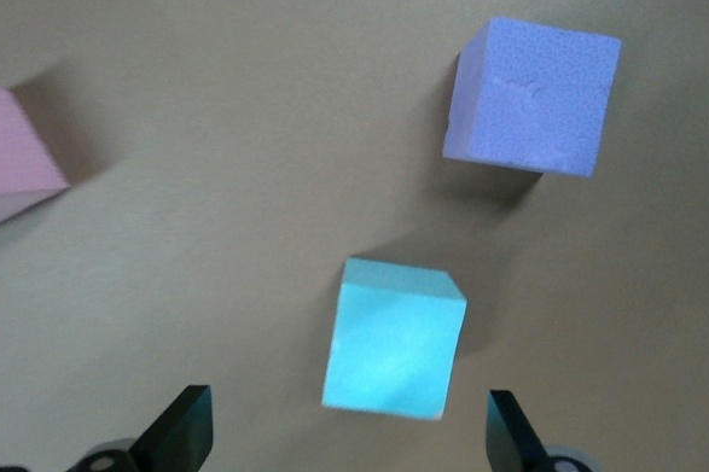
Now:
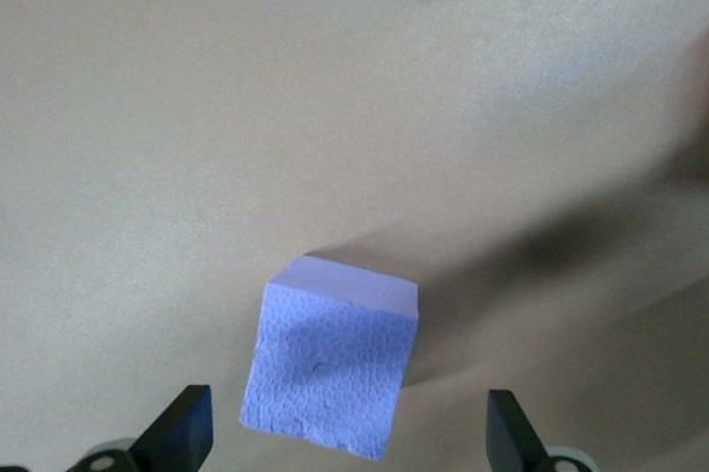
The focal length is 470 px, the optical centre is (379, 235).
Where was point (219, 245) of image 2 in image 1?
[385, 46]
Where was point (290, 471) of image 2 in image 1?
[457, 262]
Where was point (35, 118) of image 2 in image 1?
out of view
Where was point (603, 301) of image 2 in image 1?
out of view
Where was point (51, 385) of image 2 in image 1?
[223, 205]
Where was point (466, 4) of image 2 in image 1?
out of view
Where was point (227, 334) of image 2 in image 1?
[395, 134]
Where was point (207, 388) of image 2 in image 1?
on the gripper
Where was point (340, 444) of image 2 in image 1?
[558, 164]
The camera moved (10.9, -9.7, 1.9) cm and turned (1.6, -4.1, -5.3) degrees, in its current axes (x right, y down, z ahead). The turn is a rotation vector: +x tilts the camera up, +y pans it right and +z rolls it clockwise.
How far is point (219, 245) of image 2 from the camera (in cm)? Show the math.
Match in image 1: (385, 46)
Lens distortion: small
With the camera's turn undone = (385, 46) rotated by (-1.6, 4.1, 5.3) degrees = (435, 63)
Shift in x = 435 - 219 = 216 px
Pixels from centre = 435 - 379 = 56 px
Depth = (focal length * move right - pixels from centre * move ahead) / shift = (470 * 10.9 - 56 * 1.9) / 216 = (5123 - 106.4) / 216 = 5016.6 / 216 = 23.2 cm
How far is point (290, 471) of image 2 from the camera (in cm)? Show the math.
Match in image 1: (457, 262)
Lens distortion: small
With the camera's turn undone = (457, 262) rotated by (-1.6, 4.1, 5.3) degrees = (489, 284)
Shift in x = 489 - 290 = 199 px
Pixels from centre = 489 - 379 = 110 px
Depth = (focal length * move right - pixels from centre * move ahead) / shift = (470 * 10.9 - 110 * 1.9) / 199 = (5123 - 209) / 199 = 4914 / 199 = 24.7 cm
